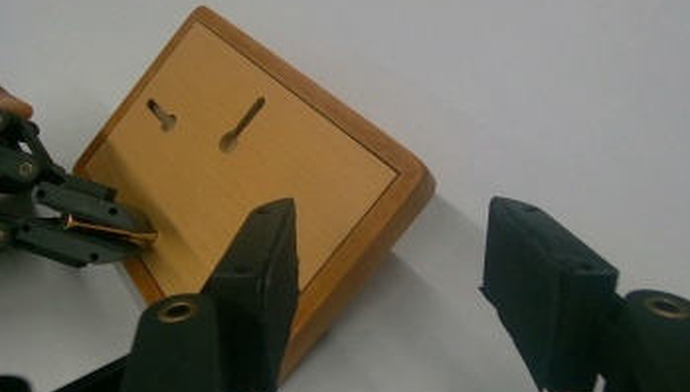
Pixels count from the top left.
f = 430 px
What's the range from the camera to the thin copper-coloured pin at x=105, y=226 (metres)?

The camera is 0.17 m from the thin copper-coloured pin at x=105, y=226.

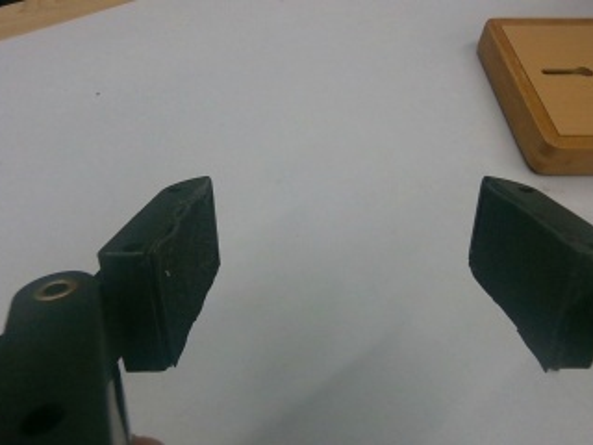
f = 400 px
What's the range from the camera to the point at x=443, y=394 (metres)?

The camera is 0.15 m from the point at x=443, y=394.

